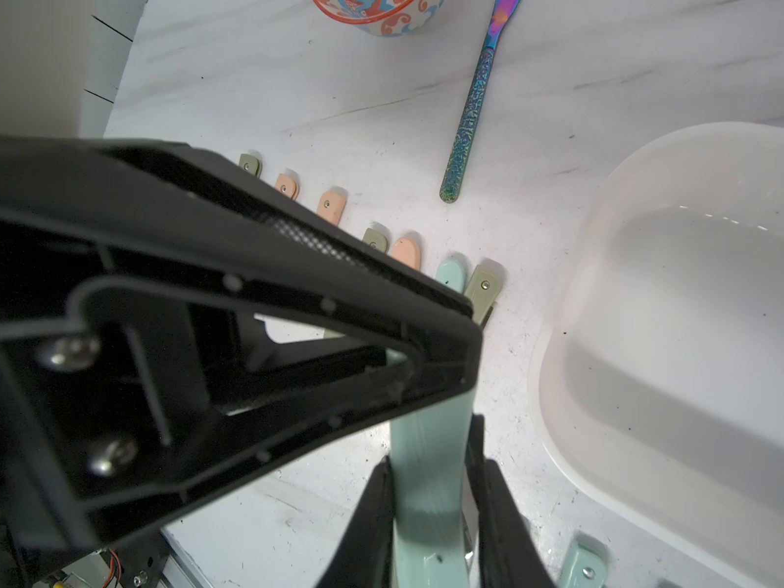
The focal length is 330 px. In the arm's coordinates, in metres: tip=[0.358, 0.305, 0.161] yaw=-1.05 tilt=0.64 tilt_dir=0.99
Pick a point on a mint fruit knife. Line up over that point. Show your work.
Mint fruit knife: at (425, 489)
Spot straight below the gripper: (438, 482)
Gap right in the image ≈ 0.000 m
Gap up in the image ≈ 0.001 m
Image right, in the arm's axes = (cos(yaw), sin(yaw)) = (cos(-1.05), sin(-1.05)) = (0.498, -0.867)
Image up, in the arm's axes = (-sin(yaw), cos(yaw)) = (0.867, 0.498)
Move = gap right · image right + gap up · image up = 0.000 · (0.498, -0.867) + 0.001 · (0.867, 0.498) = (0.001, 0.000) m
Goal = tip + move = (0.358, 0.305) + (0.001, 0.000) = (0.359, 0.305) m
Distance to move = √(0.001² + 0.000²) = 0.001 m
Lined up before moving (within 0.02 m)? 0.001 < 0.02, so yes
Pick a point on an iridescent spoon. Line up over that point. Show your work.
Iridescent spoon: at (474, 107)
Spot straight below the gripper: (438, 482)
Gap right in the image ≈ -0.018 m, after correcting for the viewing angle (in raw pixels, the point is right of the landing spot)
Gap up in the image ≈ 0.194 m
Image right, in the arm's axes = (cos(yaw), sin(yaw)) = (cos(-1.05), sin(-1.05)) = (0.498, -0.867)
Image up, in the arm's axes = (-sin(yaw), cos(yaw)) = (0.867, 0.498)
Move = gap right · image right + gap up · image up = -0.018 · (0.498, -0.867) + 0.194 · (0.867, 0.498) = (0.159, 0.112) m
Goal = tip + move = (0.358, 0.305) + (0.159, 0.112) = (0.517, 0.417) m
Distance to move = √(0.159² + 0.112²) = 0.194 m
Lined up before moving (within 0.02 m)? 0.194 ≥ 0.02, so no
